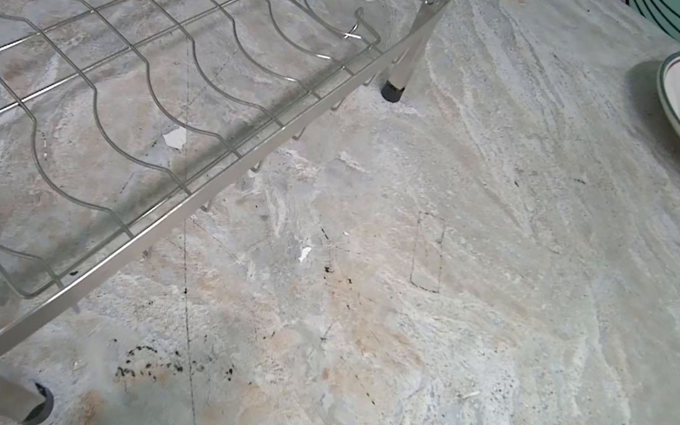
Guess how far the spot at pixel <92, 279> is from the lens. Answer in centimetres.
12.6 centimetres
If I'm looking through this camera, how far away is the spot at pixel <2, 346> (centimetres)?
10.9 centimetres
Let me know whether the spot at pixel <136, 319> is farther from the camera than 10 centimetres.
yes
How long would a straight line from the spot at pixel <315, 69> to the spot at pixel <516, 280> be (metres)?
0.205 metres
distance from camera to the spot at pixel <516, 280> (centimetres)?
29.2 centimetres
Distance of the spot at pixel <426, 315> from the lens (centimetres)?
25.7 centimetres
